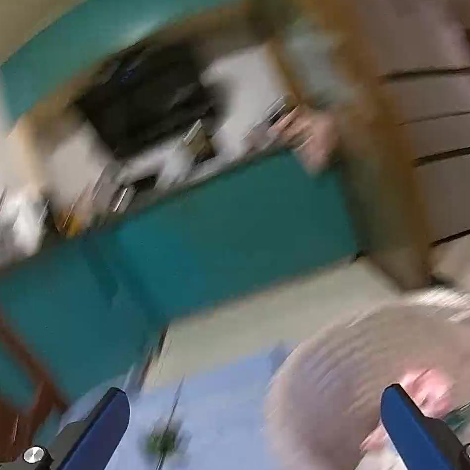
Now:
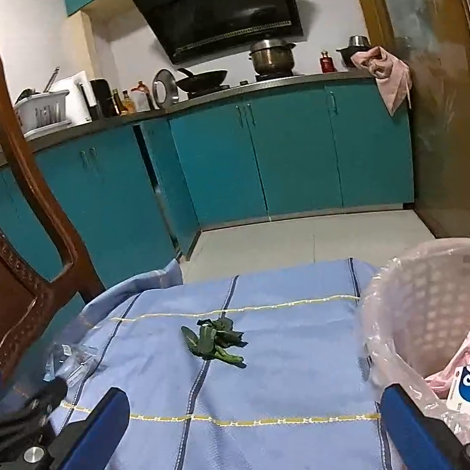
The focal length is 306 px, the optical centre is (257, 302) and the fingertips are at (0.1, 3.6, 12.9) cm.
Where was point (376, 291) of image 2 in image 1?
[277, 393]
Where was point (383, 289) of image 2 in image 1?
[284, 389]
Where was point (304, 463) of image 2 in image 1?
out of view
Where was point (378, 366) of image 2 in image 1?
[282, 467]
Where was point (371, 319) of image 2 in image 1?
[275, 424]
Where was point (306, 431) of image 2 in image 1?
out of view
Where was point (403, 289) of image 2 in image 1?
[315, 372]
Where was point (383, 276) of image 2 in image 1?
[282, 376]
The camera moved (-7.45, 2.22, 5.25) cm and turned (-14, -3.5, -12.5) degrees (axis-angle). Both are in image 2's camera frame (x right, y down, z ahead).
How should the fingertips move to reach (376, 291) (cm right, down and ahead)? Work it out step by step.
Match in image 1: (277, 393)
Lens distortion: small
Corrected for the turn = (277, 393) rotated by (14, 3.5, 12.5) degrees = (283, 320)
Parallax in x = 283 - 376 = -93 px
Pixels from centre = 283 - 257 = 26 px
Depth = (focal length · move right - pixels from centre · move ahead) / parallax = (306 · (-7.45) - 26 · 5.25) / (-93) = (-2279.7 - 136.5) / (-93) = -2416.2 / (-93) = 26.0 cm
Right of the camera ≈ 10.8 cm
Down from the camera ≈ -1.0 cm
Offset = (right, down, depth) - fingertips = (10.8, -1.0, 26.0) - (0.1, 3.6, 12.9) = (10.7, -4.6, 13.1) cm
Would the fingertips close on that exact spot? no
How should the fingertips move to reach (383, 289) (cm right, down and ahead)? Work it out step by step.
Match in image 1: (284, 389)
Lens distortion: too large to triangulate
Depth ≈ 26.0 cm
Right of the camera ≈ 11.4 cm
Down from the camera ≈ -1.1 cm
Offset = (right, down, depth) - fingertips = (11.4, -1.1, 26.0) - (0.1, 3.6, 12.9) = (11.3, -4.7, 13.1) cm
Would the fingertips close on that exact spot? no
